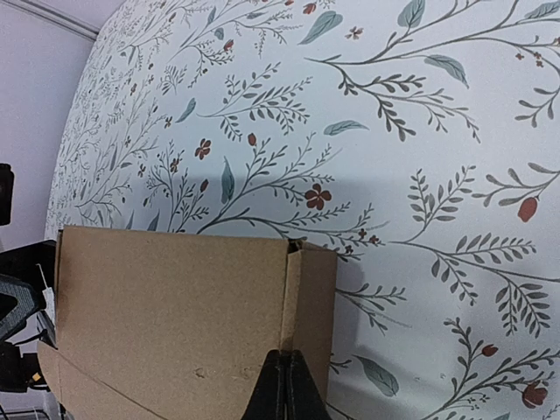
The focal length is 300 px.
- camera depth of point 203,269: 4.6 in
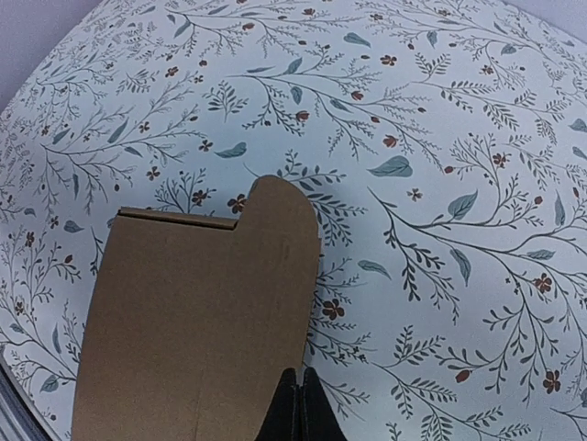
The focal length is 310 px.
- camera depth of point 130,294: 6.6 in
